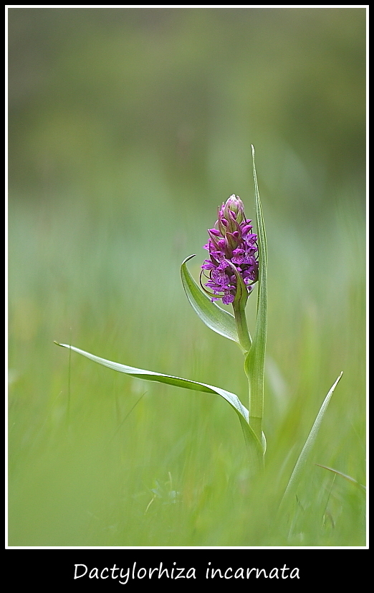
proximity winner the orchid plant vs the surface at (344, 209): orchid plant
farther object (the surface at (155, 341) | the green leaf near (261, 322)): surface at (155, 341)
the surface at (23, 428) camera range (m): 0.497
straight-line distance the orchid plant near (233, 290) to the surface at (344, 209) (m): 0.171
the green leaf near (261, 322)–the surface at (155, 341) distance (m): 0.223
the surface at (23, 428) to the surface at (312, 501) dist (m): 0.189
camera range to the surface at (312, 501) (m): 0.424
